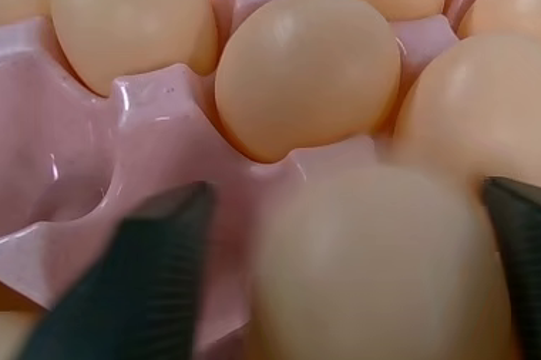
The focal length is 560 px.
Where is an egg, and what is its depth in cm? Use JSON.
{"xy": [376, 325], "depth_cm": 7.3}
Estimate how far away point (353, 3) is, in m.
0.113
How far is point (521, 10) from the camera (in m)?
0.122
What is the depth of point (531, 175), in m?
0.099
